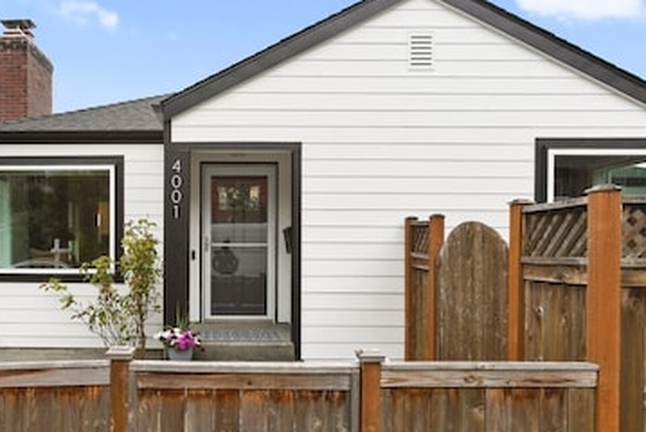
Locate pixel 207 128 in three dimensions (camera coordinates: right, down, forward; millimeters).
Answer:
(-1324, -999, 6289)

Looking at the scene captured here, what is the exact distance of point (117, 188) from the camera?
6555mm

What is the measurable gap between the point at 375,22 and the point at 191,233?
3.38 meters

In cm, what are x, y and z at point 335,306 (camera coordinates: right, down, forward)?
(11, 103, 649)

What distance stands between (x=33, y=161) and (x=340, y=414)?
17.1 ft

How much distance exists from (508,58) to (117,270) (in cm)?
515

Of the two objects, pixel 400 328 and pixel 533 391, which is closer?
pixel 533 391

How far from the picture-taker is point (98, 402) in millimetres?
2859

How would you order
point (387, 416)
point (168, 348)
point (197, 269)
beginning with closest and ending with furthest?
point (387, 416) < point (168, 348) < point (197, 269)

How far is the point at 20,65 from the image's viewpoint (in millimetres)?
7936

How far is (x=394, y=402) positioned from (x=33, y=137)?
541 centimetres

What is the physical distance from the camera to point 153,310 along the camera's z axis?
21.4 ft

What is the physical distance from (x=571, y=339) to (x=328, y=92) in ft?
12.8

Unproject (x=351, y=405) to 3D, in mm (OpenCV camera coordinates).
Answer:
(139, 1022, 3092)

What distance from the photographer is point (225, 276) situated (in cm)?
761

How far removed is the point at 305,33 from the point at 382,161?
1686 millimetres

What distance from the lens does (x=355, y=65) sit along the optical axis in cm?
659

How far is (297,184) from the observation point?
6462mm

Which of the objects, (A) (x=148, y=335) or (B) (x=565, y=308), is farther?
(A) (x=148, y=335)

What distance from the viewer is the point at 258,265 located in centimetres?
771

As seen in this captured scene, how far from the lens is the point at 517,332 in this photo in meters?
4.05

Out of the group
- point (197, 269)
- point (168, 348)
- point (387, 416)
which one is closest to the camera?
point (387, 416)
